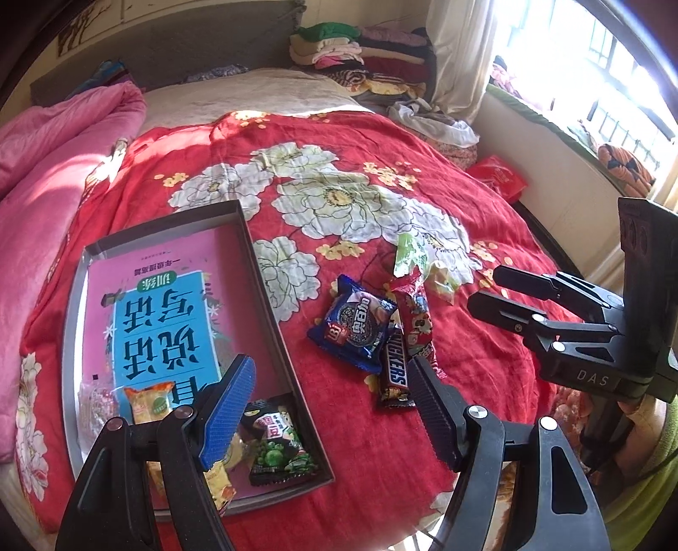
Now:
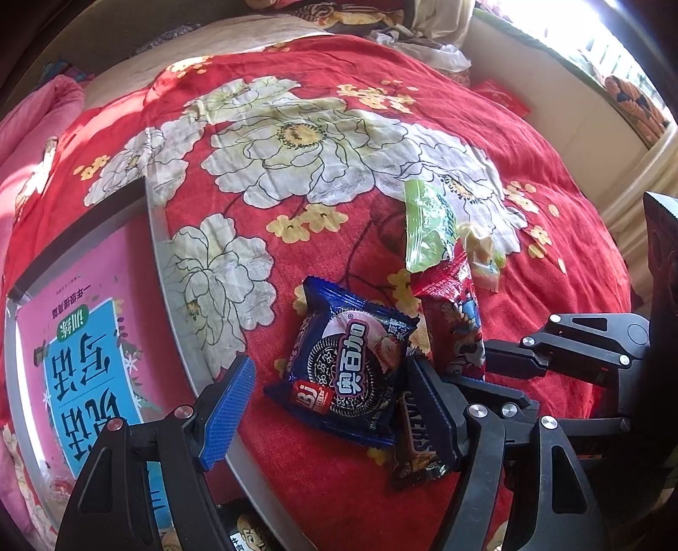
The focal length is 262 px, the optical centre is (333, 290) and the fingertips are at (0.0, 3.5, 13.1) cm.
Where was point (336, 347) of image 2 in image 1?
[353, 308]
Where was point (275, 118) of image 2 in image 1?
[321, 182]
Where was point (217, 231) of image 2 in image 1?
[284, 246]
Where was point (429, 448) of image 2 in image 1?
[400, 381]
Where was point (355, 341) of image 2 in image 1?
[364, 306]
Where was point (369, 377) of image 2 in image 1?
[369, 325]
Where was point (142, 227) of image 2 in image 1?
[229, 233]
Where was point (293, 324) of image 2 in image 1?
[328, 300]
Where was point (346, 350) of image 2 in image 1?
[358, 310]
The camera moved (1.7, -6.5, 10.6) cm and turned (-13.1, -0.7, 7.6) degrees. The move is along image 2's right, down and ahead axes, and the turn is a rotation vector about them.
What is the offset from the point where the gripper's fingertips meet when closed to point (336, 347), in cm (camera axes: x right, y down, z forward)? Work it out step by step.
Same point in image 1: (353, 308)
Lens distortion: small
With the camera's turn undone = (353, 308) rotated by (13.1, 0.7, -7.6) degrees = (355, 245)
Parallax in y = 245 - 347 = -102 px
Pixels from centre = 245 - 290 = -45 px
Depth = (focal length * move down - pixels from centre * move ahead) / parallax = (262 * (-6.5) - (-45) * 10.6) / (-102) = (-1703 - (-477)) / (-102) = -1226 / (-102) = 12.0 cm
Right of the camera = (x - centre x) * depth / focal length = (336 - 333) * 12.0 / 262 = 0.1 cm
Down from the camera = (y - centre y) * depth / focal length = (347 - 290) * 12.0 / 262 = 2.6 cm
Offset = (right, down, depth) - fingertips = (0.1, 2.6, 12.0) - (0.0, 3.5, 13.1) = (0.1, -0.9, -1.1) cm
Would closing now pinch that exact spot? maybe
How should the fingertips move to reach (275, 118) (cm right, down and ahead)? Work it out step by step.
Same point in image 1: (321, 182)
Lens distortion: too large to triangulate
Depth ~ 21.0 cm
Right of the camera ~ -5.7 cm
Down from the camera ~ -16.7 cm
Offset = (right, down, depth) - fingertips = (-5.7, -16.7, 21.0) - (0.0, 3.5, 13.1) = (-5.7, -20.2, 7.9) cm
Would closing now pinch that exact spot? no
